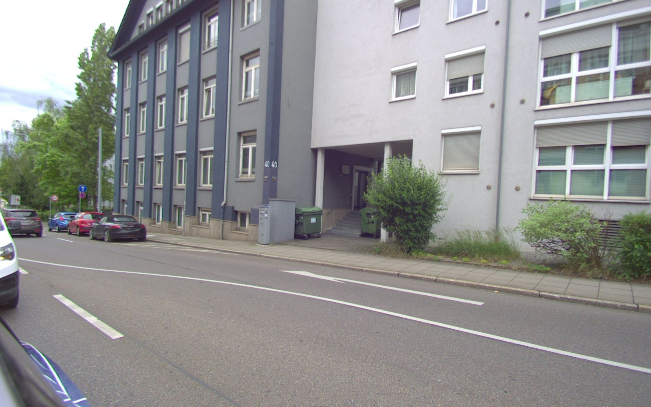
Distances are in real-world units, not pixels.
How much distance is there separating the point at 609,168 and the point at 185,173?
18.7m

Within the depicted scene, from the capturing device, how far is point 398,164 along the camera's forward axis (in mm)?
11369

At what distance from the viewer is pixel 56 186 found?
131ft

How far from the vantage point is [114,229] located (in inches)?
658

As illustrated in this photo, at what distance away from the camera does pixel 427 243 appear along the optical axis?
10861mm

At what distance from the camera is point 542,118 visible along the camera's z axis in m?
10.5

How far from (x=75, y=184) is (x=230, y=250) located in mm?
30720

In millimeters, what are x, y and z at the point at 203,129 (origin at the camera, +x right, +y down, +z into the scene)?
(-6642, -4006, 19171)

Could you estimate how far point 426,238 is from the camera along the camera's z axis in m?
10.7

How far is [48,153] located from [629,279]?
51.7 meters

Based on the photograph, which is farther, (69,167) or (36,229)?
(69,167)

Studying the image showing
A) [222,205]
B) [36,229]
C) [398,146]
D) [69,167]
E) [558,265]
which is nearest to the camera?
[558,265]

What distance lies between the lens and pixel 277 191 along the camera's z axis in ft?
50.9

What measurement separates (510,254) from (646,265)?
2958mm

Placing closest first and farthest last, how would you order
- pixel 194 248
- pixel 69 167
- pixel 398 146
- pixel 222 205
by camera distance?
pixel 194 248 → pixel 398 146 → pixel 222 205 → pixel 69 167

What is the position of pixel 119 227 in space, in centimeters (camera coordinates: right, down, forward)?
(-999, 123, 1683)

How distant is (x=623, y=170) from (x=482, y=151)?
3714 millimetres

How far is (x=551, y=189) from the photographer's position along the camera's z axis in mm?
10520

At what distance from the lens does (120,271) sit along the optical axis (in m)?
8.30

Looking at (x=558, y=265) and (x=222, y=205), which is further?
(x=222, y=205)

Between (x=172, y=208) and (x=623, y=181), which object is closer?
(x=623, y=181)

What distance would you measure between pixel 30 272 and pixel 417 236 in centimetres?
1019

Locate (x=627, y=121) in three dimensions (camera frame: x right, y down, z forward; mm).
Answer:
(8494, -2164, 9349)
